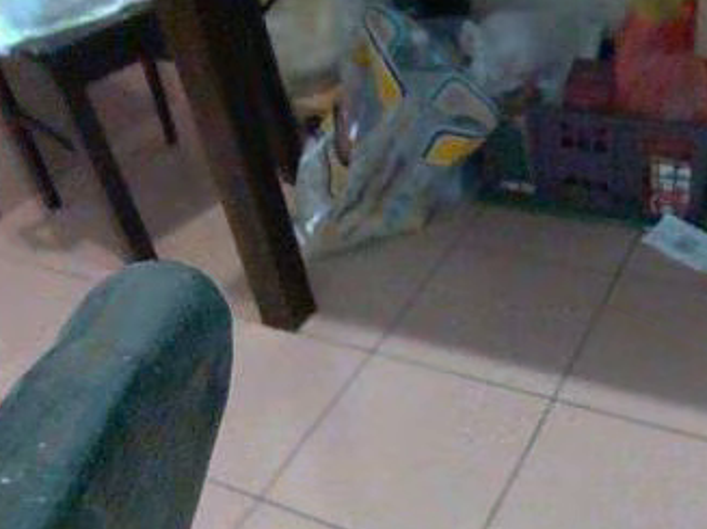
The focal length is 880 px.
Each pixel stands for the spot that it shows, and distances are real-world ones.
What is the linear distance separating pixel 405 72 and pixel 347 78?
0.142 metres

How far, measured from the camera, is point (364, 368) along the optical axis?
1.217 m

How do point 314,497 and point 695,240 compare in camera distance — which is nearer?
point 314,497

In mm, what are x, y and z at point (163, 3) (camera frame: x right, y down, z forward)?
(-210, -294, 1025)

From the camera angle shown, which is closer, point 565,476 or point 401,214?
point 565,476

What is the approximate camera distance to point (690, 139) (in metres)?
1.238

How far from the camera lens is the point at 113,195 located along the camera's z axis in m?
1.384

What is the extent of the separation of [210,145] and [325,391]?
35.3cm

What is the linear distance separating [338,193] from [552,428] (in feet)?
1.714

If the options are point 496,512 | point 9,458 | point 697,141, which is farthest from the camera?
point 697,141

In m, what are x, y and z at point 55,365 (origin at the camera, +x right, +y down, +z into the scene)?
(-0.025, 0.009, 0.078)

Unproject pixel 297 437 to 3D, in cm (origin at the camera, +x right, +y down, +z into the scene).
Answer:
(-6.9, 21.9, 114.0)

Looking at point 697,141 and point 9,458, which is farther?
point 697,141

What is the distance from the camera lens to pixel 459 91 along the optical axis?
1.328m

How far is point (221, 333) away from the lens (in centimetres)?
10.1

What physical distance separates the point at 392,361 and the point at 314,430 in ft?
0.484

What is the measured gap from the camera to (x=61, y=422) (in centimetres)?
7.1

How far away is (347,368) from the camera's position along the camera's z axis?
122.4cm

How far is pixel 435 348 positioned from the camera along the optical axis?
121.7cm

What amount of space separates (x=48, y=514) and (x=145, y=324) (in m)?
0.024

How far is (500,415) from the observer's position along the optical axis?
1.101 metres

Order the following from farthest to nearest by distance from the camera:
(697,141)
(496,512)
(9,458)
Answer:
(697,141), (496,512), (9,458)

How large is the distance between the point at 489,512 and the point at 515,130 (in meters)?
0.641
